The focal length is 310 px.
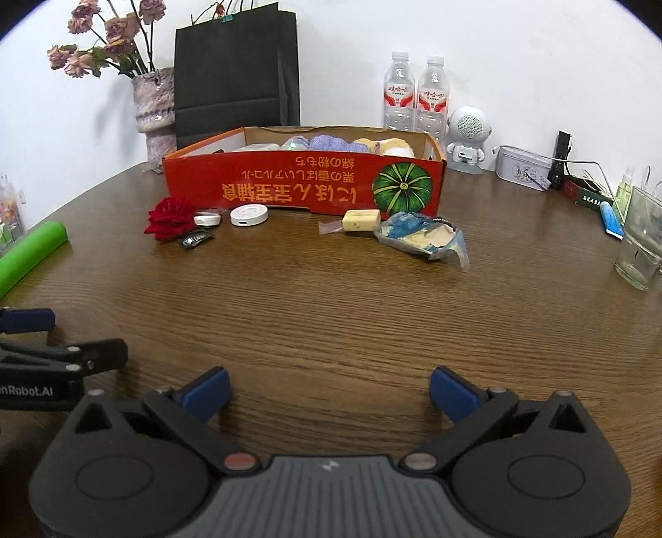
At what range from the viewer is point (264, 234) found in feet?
0.934

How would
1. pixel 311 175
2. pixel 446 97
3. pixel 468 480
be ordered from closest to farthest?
pixel 468 480 → pixel 311 175 → pixel 446 97

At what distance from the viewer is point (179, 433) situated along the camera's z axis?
2.44 inches

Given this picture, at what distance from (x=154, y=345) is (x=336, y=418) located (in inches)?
4.83

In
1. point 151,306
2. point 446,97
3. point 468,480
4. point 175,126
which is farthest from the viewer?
point 175,126

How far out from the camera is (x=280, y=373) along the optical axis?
0.159 metres

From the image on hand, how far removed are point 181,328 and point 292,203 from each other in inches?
7.42

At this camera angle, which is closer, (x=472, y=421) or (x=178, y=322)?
(x=472, y=421)

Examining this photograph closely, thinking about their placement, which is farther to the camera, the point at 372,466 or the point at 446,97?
the point at 446,97

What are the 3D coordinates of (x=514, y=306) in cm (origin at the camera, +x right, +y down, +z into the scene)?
(13.7, 0.7, 20.3)

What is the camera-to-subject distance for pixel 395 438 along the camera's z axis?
0.423ft

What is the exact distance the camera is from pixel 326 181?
29.2cm

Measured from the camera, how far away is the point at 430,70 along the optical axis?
1.443 feet

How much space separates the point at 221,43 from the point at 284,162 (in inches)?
15.93

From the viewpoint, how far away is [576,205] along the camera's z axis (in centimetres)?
44.4

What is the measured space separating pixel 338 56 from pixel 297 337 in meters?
0.594

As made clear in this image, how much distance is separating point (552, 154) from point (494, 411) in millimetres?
695

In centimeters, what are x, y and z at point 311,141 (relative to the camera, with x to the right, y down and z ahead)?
(-3.0, -22.2, 39.9)

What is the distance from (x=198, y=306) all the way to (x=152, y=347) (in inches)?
1.80

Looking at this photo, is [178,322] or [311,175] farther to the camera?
[311,175]

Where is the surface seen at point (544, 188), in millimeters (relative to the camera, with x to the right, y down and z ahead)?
(414, -213, 471)

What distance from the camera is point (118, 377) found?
14.9 cm

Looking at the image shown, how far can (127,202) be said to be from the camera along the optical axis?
15.73 inches
